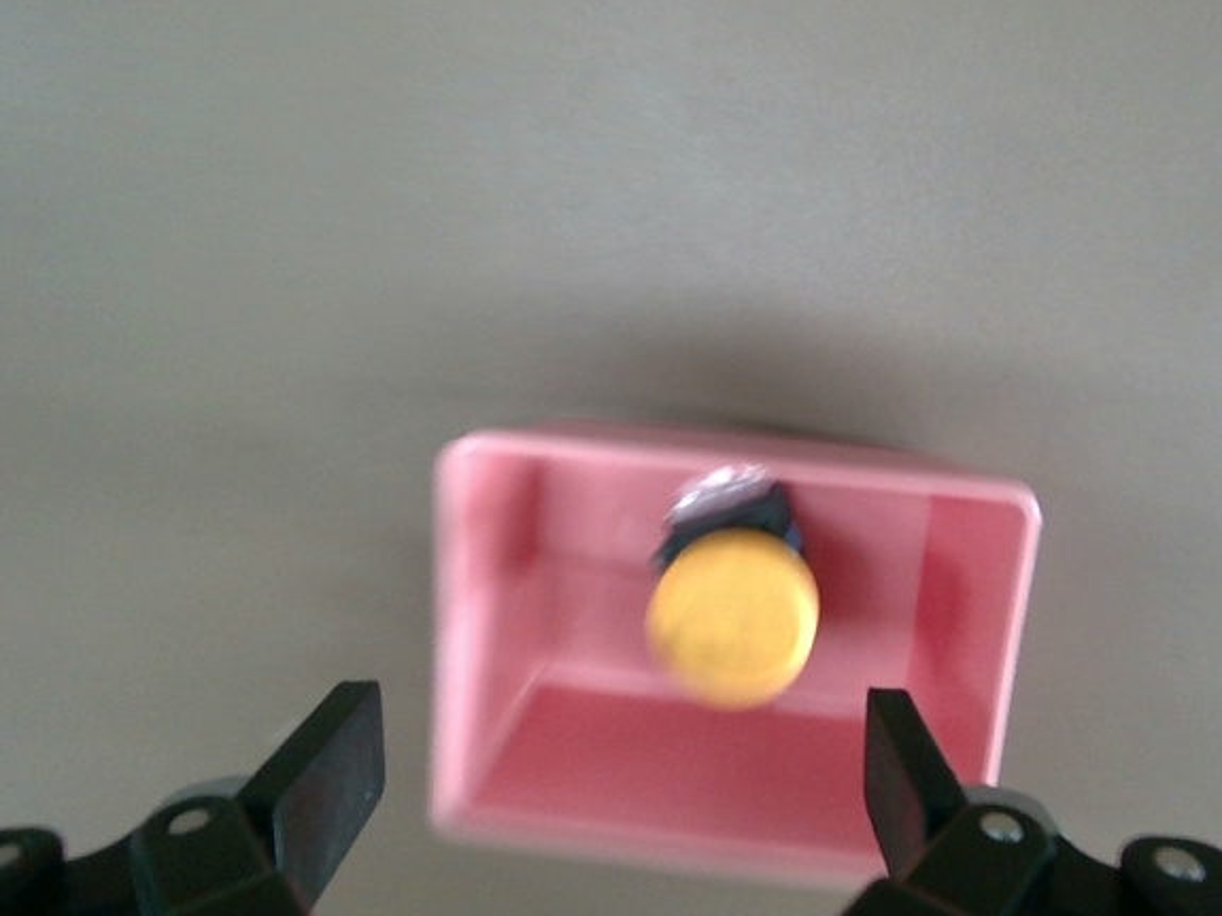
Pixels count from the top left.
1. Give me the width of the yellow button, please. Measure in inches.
1.6 inches
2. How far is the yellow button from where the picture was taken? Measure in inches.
7.6 inches
